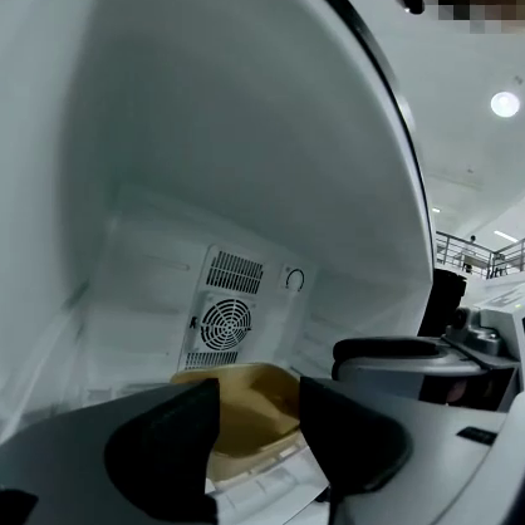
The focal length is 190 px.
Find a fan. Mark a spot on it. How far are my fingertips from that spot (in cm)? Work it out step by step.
Where the fingertips would meet: pixel (272, 372), depth ≈ 11.0 cm
Fan: pixel (225, 324), depth ≈ 26.3 cm
Ahead = object depth - fingertip depth = 26.3 - 11.0 = 15.3 cm
Right of the fingertips ≈ -5.6 cm
Down from the fingertips ≈ 0.2 cm
Straight-line distance = sqrt(ahead^2 + right^2 + down^2) = sqrt(15.3^2 + (-5.6)^2 + 0.2^2) = 16.3 cm
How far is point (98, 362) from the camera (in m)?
0.175
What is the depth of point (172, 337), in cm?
23.3
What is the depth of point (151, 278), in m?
0.200
